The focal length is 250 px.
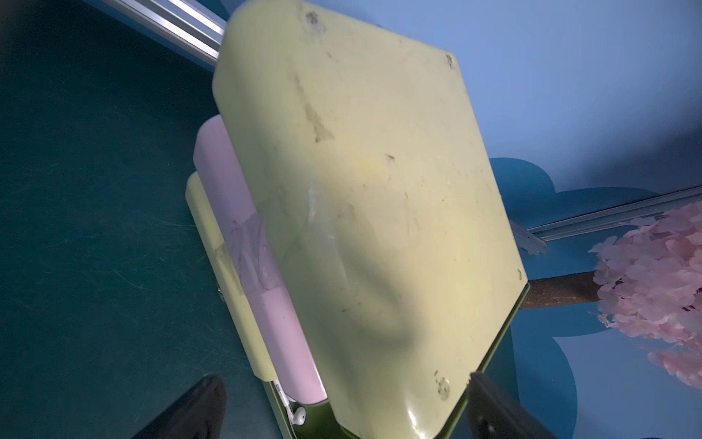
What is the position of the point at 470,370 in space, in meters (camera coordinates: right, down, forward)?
(0.067, 0.070, 0.133)

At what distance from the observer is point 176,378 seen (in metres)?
0.23

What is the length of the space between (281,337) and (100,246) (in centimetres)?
19.5

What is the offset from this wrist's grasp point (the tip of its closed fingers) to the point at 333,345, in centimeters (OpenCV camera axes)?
(-0.6, -0.1, 1.7)

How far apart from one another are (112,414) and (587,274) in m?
0.69

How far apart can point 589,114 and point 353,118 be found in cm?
45.3

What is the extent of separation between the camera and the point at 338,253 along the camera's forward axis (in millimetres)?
106

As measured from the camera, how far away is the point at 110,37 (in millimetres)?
262

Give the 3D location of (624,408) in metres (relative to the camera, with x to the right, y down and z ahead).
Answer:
(0.587, 0.349, 0.515)

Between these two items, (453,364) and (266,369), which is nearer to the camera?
(453,364)

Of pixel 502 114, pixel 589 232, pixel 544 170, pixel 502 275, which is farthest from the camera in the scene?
pixel 589 232

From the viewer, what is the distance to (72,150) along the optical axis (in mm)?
224

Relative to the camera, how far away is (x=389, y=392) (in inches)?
4.24

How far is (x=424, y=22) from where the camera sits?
0.892ft

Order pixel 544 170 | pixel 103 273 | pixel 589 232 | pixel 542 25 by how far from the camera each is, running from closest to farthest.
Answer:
1. pixel 103 273
2. pixel 542 25
3. pixel 544 170
4. pixel 589 232

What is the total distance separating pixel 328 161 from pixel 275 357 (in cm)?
13.9

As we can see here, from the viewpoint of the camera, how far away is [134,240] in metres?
0.24

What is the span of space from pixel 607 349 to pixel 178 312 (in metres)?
0.84

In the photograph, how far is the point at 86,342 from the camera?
0.20m

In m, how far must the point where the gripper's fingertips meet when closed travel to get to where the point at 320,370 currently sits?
0.04

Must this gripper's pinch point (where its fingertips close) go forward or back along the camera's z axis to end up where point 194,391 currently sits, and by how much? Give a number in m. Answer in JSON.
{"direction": "back", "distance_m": 0.019}

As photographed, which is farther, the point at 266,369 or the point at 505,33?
the point at 505,33

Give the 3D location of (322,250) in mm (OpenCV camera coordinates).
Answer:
(-11, 8, 106)

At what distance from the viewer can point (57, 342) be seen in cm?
19.5

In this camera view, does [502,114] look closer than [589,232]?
Yes

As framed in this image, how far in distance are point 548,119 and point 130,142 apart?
55.6 centimetres

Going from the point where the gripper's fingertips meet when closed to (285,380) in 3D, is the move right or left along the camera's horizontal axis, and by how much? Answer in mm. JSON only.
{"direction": "left", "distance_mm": 44}
